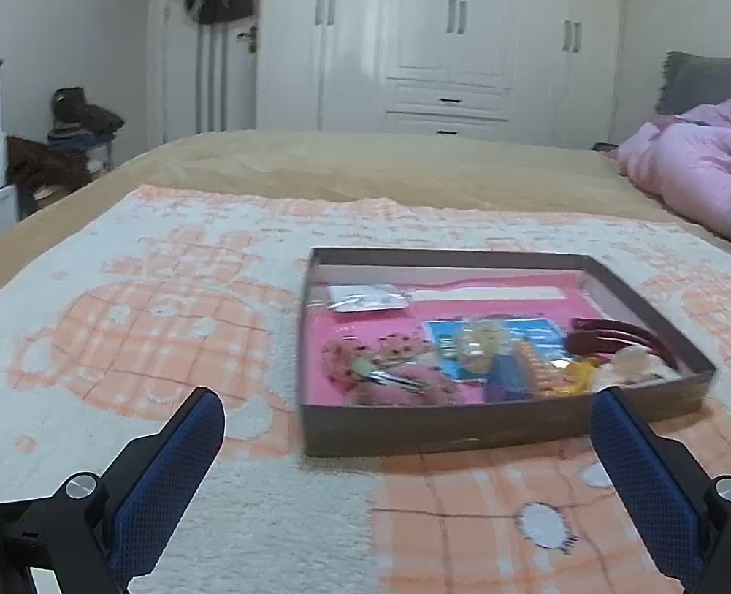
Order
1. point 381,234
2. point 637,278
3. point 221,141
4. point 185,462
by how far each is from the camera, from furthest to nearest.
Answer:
point 221,141, point 381,234, point 637,278, point 185,462

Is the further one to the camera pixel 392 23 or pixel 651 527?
pixel 392 23

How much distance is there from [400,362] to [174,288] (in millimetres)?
248

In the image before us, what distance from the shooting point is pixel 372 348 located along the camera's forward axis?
0.980 ft

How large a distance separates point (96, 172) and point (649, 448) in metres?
2.17

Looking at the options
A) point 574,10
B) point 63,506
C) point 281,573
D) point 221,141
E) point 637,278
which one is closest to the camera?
point 63,506

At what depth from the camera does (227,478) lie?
221mm

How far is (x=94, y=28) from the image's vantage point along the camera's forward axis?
1.97 meters

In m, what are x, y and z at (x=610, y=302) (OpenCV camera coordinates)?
(0.247, 0.009, 0.409)

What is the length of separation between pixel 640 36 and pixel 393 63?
5.356 ft

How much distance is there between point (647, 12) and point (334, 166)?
2.53 m

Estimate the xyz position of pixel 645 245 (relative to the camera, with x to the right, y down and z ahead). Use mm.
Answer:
(445, -77, 614)

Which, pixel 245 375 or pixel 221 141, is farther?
pixel 221 141

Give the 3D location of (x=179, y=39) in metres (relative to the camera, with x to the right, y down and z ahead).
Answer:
(-1.429, -1.869, 2.736)

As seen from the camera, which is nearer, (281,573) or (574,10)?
(281,573)

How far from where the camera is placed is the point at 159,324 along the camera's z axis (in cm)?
35.3

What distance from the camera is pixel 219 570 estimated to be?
0.17 m

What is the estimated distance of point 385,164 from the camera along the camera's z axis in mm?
1072

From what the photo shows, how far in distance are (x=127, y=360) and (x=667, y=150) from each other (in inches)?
44.35

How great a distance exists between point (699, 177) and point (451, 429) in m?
0.91

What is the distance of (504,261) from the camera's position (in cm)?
44.9

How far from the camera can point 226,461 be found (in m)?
0.23

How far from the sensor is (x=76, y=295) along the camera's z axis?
378 millimetres
